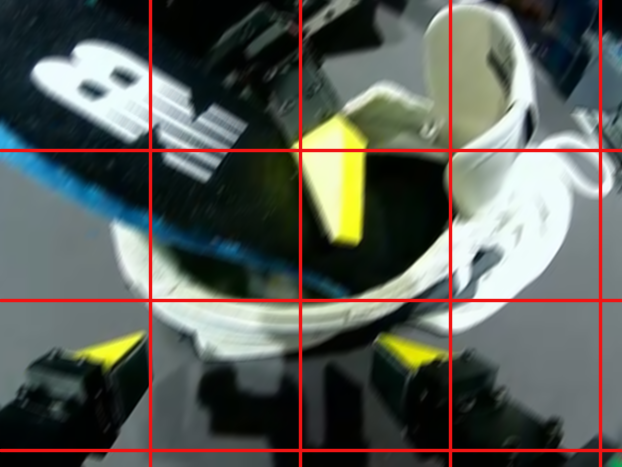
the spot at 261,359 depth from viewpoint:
17.6 centimeters.
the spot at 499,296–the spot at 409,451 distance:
11.0 centimeters.
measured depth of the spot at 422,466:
14.6 centimeters.
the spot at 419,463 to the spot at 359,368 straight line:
8.0 centimeters.
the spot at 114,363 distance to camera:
7.0 centimeters.
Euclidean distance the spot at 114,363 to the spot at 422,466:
18.6 centimeters.
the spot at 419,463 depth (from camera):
14.7 centimeters.
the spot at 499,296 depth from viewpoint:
16.1 centimeters.
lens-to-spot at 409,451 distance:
15.1 centimeters.
